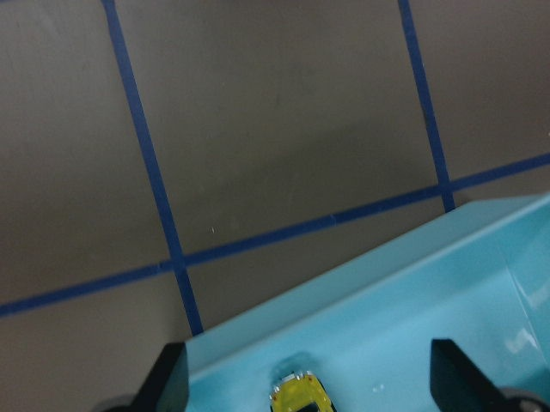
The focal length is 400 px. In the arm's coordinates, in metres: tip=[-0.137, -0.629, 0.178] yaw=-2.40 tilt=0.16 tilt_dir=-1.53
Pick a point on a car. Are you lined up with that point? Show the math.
Car: at (301, 392)
Going straight down, the gripper lands at: (270, 275)
Gap right in the picture ≈ 0.023 m
Gap up in the picture ≈ -0.096 m
Picture right, in the arm's axes = (cos(yaw), sin(yaw)) = (cos(-2.40), sin(-2.40)) = (-0.737, -0.675)
Picture up, in the arm's axes = (-sin(yaw), cos(yaw)) = (0.675, -0.737)
Move = gap right · picture right + gap up · picture up = 0.023 · (-0.737, -0.675) + (-0.096) · (0.675, -0.737) = (-0.082, 0.055) m
Goal = tip + move = (-0.137, -0.629) + (-0.082, 0.055) = (-0.219, -0.574) m
Distance to move = √((-0.082)² + 0.055²) = 0.099 m
Lined up (within 0.02 m)? 0.099 ≥ 0.02, so no
